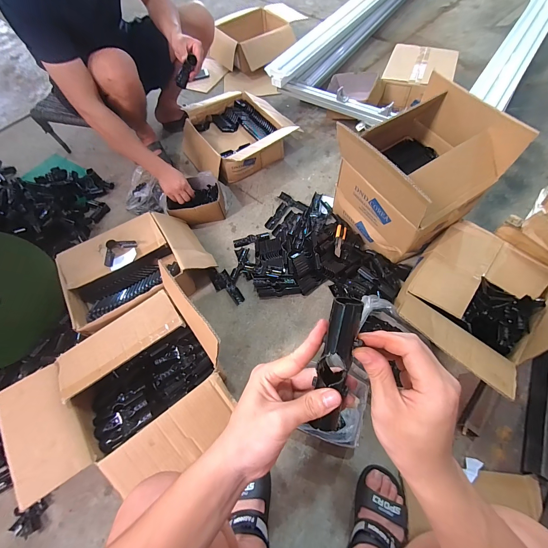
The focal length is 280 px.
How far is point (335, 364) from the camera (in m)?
0.262
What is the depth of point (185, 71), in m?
0.880
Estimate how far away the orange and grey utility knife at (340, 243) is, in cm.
91.3
